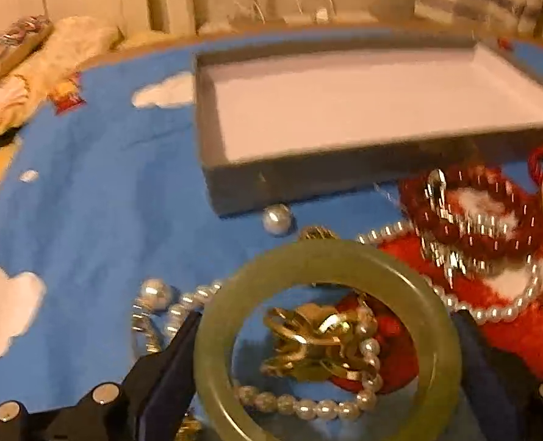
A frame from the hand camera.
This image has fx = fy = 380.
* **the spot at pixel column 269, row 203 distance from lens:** 8 in
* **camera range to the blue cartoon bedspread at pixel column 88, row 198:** 8 in
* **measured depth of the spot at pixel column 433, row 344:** 4 in
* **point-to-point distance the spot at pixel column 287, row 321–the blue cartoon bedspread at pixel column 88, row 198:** 6 in
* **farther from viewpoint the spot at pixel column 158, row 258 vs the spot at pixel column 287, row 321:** The spot at pixel column 158, row 258
